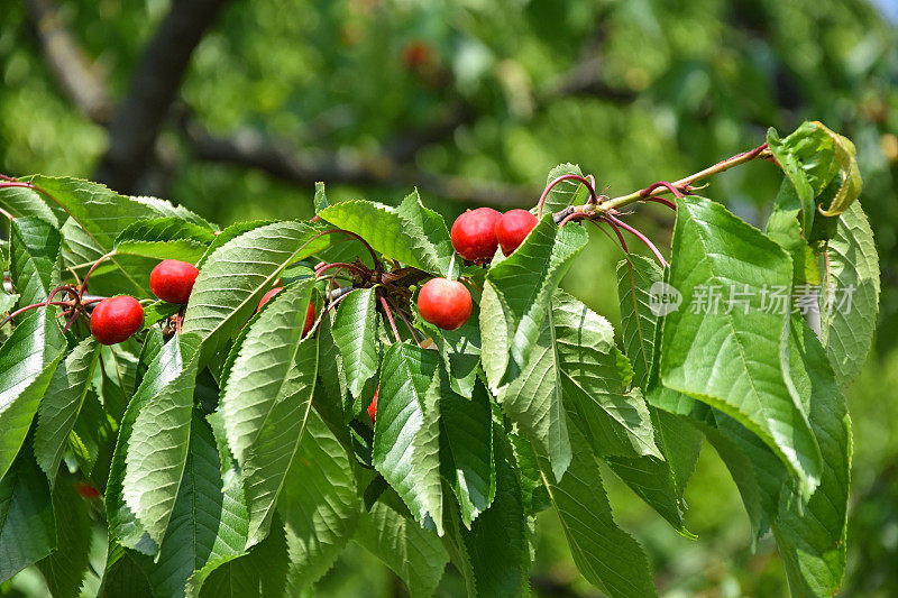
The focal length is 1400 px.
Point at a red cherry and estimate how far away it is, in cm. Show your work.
Pixel: (308, 313)
Opposite edges: (263, 295), (314, 323)
Apparent size = √((314 - 263)² + (323 - 295)²) = 58 px
Actual size ≈ 2.2 cm
Depth = focal length · actual size / apparent size = 1400 · 2.2 / 58 = 53.1 cm
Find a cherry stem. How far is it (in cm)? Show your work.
Pixel: (559, 181)
Opposite edges: (537, 202), (590, 183)
Apparent size = √((590 - 537)² + (202 - 183)²) = 56 px
Actual size ≈ 2.1 cm
Depth = focal length · actual size / apparent size = 1400 · 2.1 / 56 = 52.5 cm
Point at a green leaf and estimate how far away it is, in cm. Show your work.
Pixel: (738, 333)
Opposite edges: (690, 199), (803, 495)
Apparent size = √((803 - 690)² + (495 - 199)²) = 317 px
Actual size ≈ 10.4 cm
Depth = focal length · actual size / apparent size = 1400 · 10.4 / 317 = 45.9 cm
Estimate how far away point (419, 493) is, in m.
0.481
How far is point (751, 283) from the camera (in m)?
0.464
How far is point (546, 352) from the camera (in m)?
0.497
